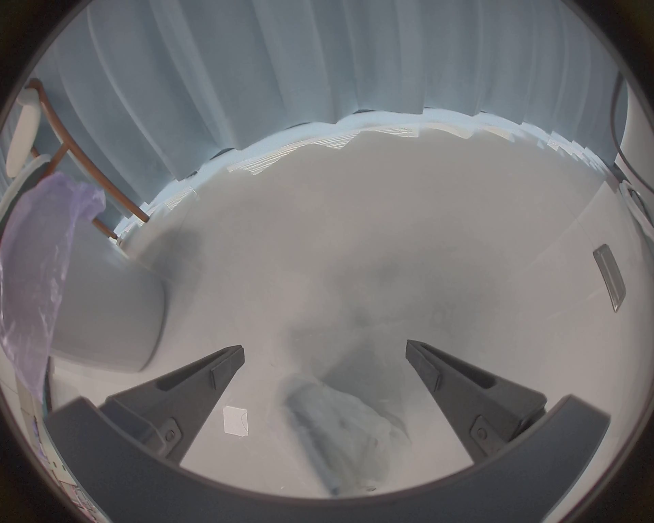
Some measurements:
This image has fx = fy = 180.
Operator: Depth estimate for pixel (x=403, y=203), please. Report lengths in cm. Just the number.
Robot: 22.4
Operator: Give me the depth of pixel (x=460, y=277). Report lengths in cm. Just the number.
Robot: 15.5
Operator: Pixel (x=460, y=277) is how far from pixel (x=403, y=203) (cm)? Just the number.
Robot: 12.3
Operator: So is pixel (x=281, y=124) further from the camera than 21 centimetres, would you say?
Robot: Yep.
